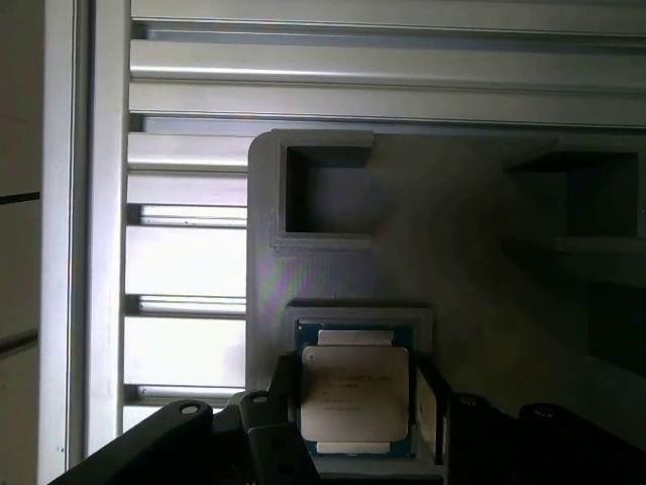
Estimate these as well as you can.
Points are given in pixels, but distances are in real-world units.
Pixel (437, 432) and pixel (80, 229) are 6 inches apart.
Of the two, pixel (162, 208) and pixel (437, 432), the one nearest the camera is pixel (437, 432).
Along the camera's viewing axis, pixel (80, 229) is 7 inches out.
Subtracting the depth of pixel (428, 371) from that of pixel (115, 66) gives 1 inch.
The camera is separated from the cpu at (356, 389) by 6 inches.
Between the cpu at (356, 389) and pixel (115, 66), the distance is 7 inches.
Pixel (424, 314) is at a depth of 6 inches.
